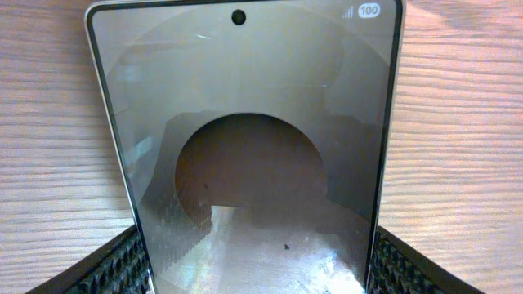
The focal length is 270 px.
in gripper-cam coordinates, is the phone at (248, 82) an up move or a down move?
Up.

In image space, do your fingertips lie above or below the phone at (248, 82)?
Below.

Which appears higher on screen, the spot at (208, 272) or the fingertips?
The fingertips.

